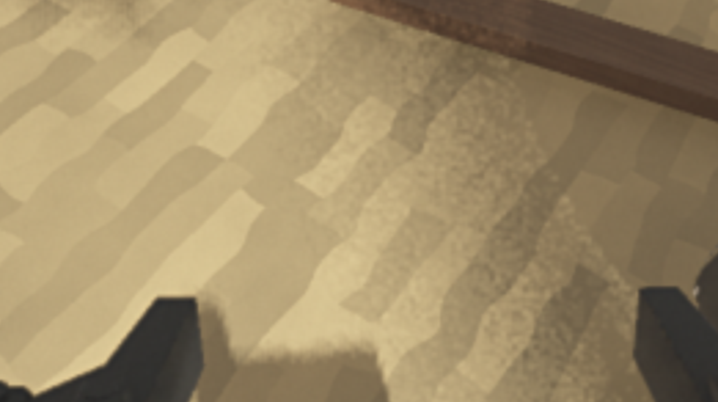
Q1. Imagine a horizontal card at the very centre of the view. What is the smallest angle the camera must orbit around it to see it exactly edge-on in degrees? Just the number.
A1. 58

